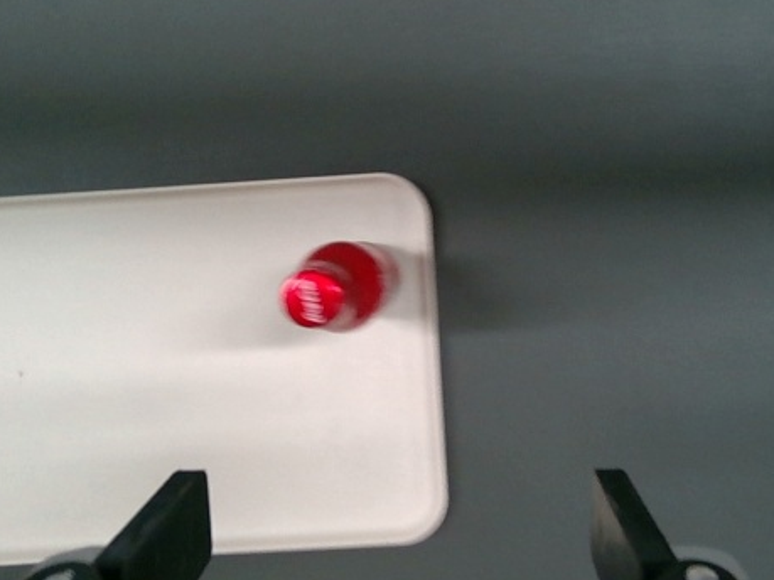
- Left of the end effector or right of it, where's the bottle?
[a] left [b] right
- a
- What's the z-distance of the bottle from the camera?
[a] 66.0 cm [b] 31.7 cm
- b
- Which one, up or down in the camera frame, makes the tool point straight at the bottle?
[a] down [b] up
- b
